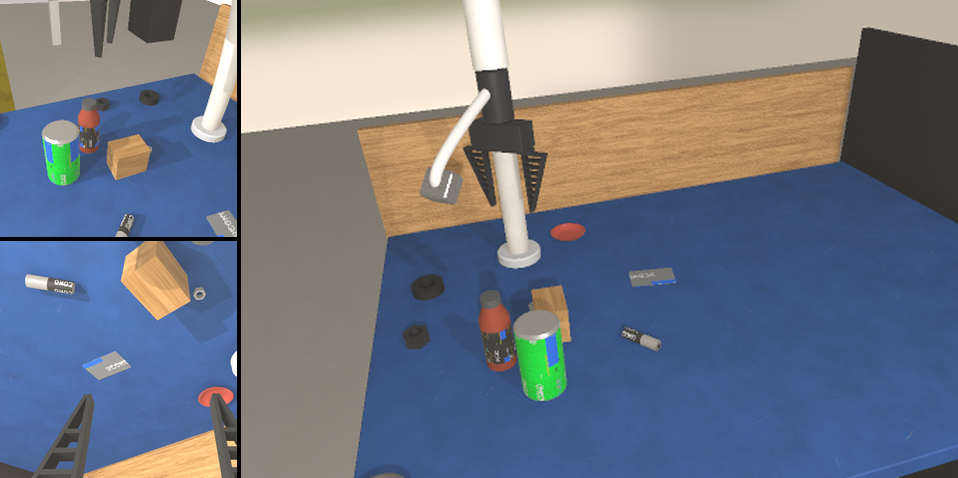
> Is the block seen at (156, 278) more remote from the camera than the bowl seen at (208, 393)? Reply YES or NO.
NO.
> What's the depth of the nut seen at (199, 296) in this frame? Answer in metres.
0.376
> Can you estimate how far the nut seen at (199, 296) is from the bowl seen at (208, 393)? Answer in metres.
0.257
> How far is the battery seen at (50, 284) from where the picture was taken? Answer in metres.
0.382
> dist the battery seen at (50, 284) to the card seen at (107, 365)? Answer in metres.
0.200
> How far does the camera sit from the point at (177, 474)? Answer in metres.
0.744
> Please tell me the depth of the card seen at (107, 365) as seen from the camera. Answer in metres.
0.525
